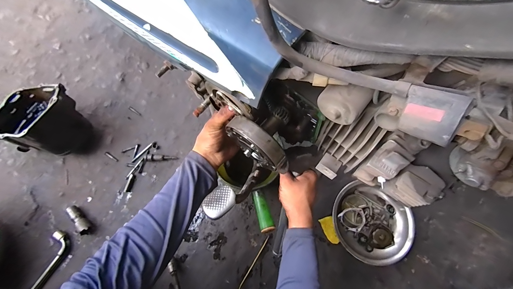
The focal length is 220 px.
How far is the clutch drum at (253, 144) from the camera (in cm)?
34.1
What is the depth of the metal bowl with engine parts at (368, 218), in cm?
59.1
